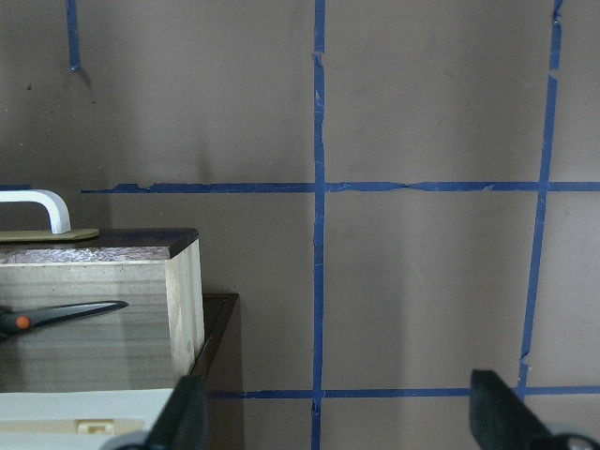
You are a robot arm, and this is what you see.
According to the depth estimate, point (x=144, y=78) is 43.7 cm from the camera.
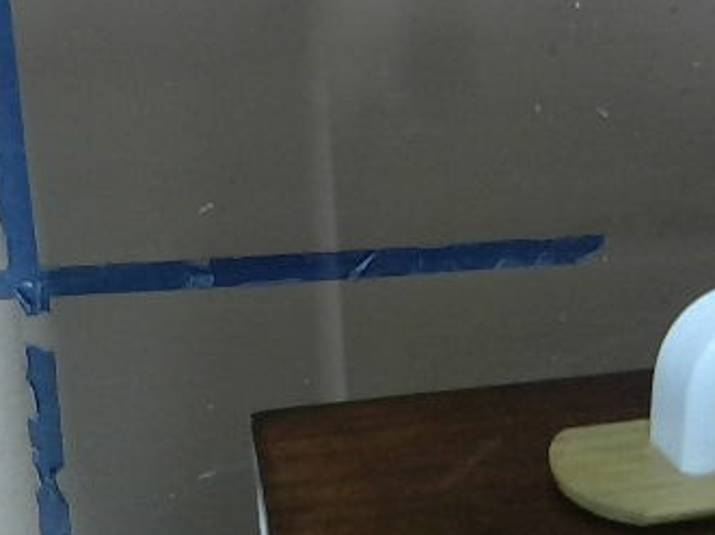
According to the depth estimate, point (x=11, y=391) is 31.5 cm from the camera.
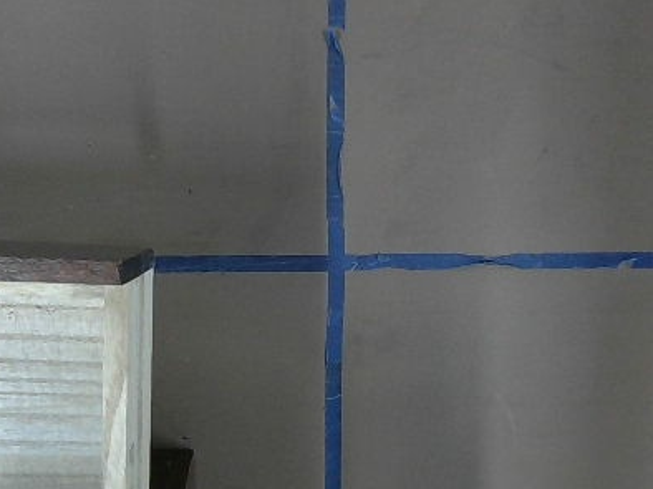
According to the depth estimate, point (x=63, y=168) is 44.4 cm from the camera.
